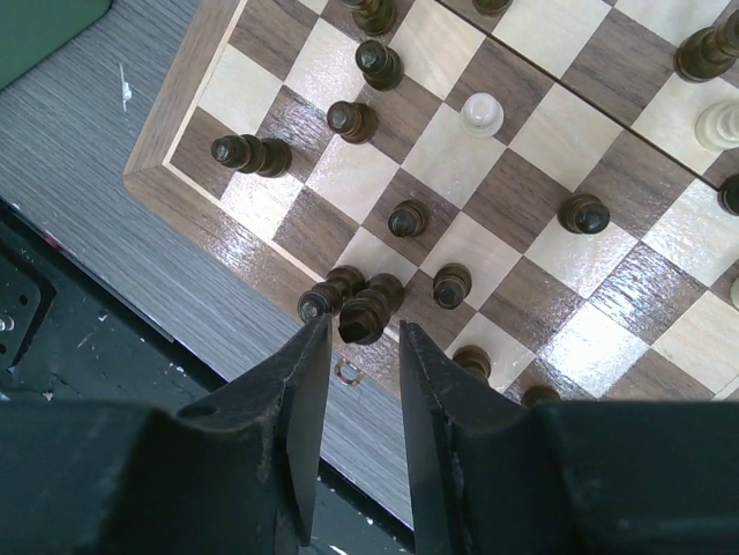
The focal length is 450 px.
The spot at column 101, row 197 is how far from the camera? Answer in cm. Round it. 25 cm
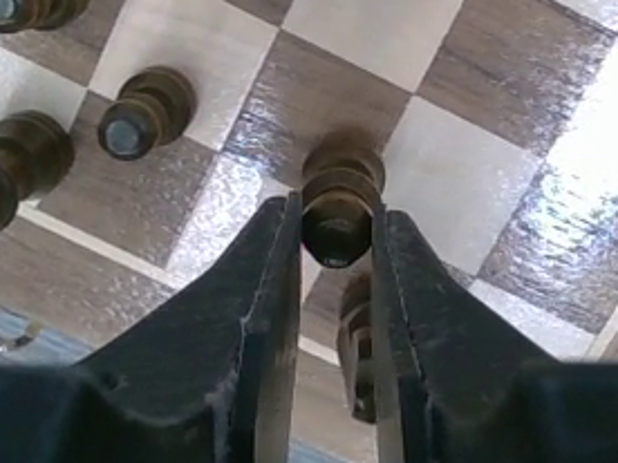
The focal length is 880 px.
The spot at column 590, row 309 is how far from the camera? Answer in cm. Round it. 19 cm
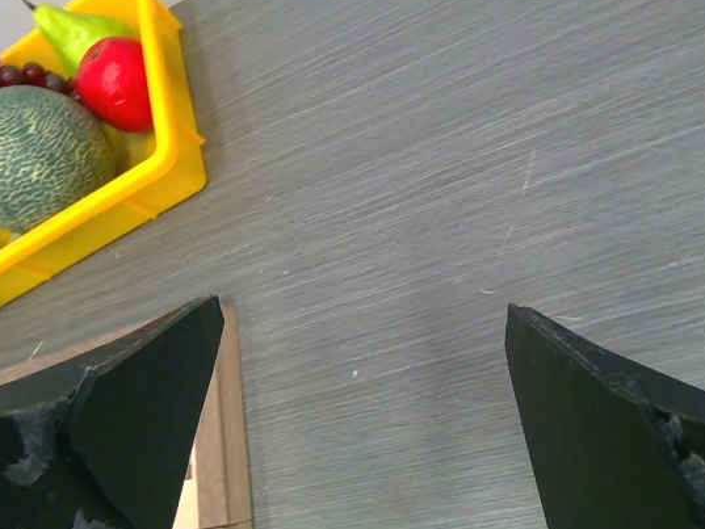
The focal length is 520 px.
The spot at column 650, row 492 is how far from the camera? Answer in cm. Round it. 7 cm
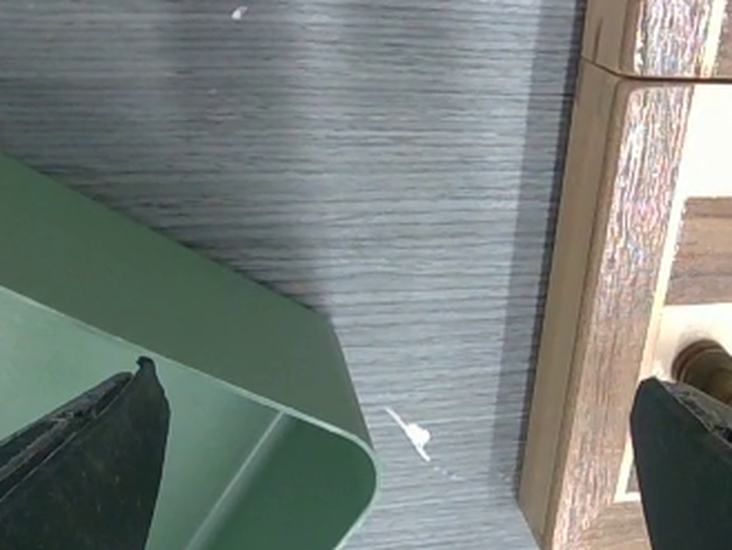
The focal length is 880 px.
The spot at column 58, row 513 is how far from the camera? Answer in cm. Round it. 11 cm
